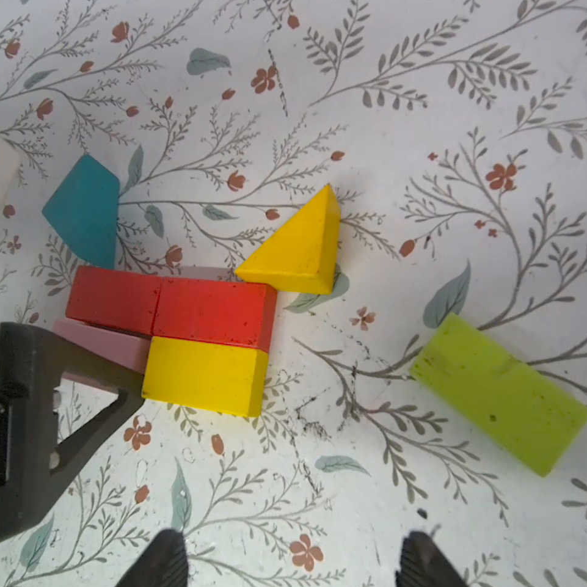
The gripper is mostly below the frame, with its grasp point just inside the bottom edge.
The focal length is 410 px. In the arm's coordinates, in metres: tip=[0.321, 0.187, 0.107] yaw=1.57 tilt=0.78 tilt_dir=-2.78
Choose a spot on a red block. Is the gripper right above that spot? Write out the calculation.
Red block: at (186, 331)
Spot straight below the gripper: (364, 503)
Gap right in the picture ≈ -0.084 m
Gap up in the picture ≈ 0.074 m
Picture right, in the arm's axes = (cos(yaw), sin(yaw)) = (cos(1.57), sin(1.57)) = (0.001, 1.000)
Picture up, in the arm's axes = (-sin(yaw), cos(yaw)) = (-1.000, 0.001)
Move = gap right * picture right + gap up * picture up = -0.084 * (0.001, 1.000) + 0.074 * (-1.000, 0.001) = (-0.074, -0.084) m
New position = tip + move = (0.321, 0.187) + (-0.074, -0.084) = (0.247, 0.103) m
Length of the move = sqrt((-0.074)^2 + (-0.084)^2) = 0.112 m
Lined up (within 0.02 m)? 0.112 >= 0.02, so no
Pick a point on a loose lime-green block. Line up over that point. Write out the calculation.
Loose lime-green block: at (501, 394)
Spot straight below the gripper: (364, 503)
Gap right in the picture ≈ 0.057 m
Gap up in the picture ≈ 0.041 m
Picture right, in the arm's axes = (cos(yaw), sin(yaw)) = (cos(1.57), sin(1.57)) = (0.001, 1.000)
Picture up, in the arm's axes = (-sin(yaw), cos(yaw)) = (-1.000, 0.001)
Move = gap right * picture right + gap up * picture up = 0.057 * (0.001, 1.000) + 0.041 * (-1.000, 0.001) = (-0.041, 0.057) m
New position = tip + move = (0.321, 0.187) + (-0.041, 0.057) = (0.280, 0.244) m
Length of the move = sqrt((-0.041)^2 + 0.057^2) = 0.070 m
Lined up before the move (within 0.02 m)? 0.070 >= 0.02, so no
